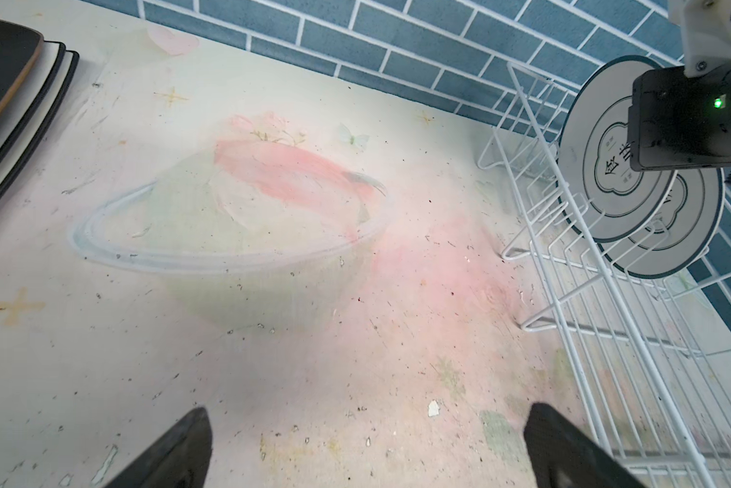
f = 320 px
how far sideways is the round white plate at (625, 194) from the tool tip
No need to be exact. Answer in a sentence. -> The left/right gap between the gripper fingers and the round white plate at (625, 194) measures 11in to the right.
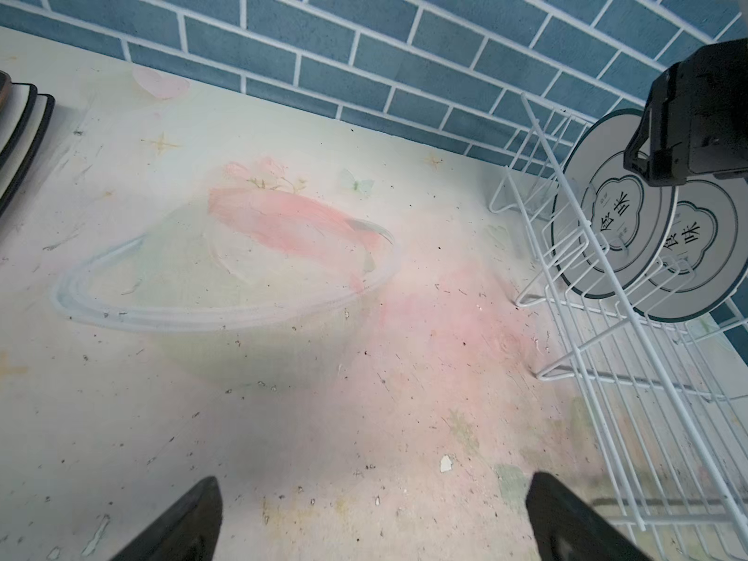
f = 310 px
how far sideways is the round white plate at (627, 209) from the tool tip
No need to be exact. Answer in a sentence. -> The left/right gap between the gripper fingers and the round white plate at (627, 209) measures 10in to the right.
